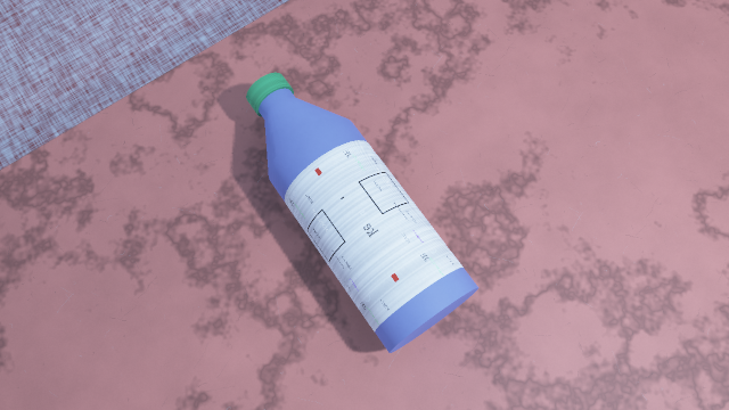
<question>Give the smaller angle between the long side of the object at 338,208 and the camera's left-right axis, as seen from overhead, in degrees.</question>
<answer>55</answer>
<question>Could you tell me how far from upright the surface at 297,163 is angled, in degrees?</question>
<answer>61</answer>
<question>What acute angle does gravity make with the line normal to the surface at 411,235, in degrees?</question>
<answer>25</answer>
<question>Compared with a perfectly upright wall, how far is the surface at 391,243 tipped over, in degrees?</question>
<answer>89</answer>
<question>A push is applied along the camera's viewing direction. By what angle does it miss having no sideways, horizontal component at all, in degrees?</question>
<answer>19</answer>
